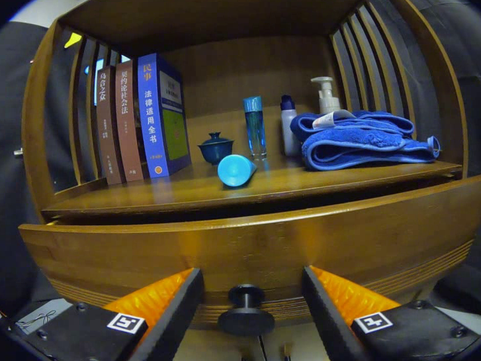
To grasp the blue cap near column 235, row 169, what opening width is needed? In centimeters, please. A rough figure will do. 3 cm.
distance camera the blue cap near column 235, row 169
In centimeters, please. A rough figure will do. 20 cm.
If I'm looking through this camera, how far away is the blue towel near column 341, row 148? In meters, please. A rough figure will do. 0.23 m.
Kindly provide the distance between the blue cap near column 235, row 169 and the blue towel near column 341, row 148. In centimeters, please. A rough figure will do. 12 cm.
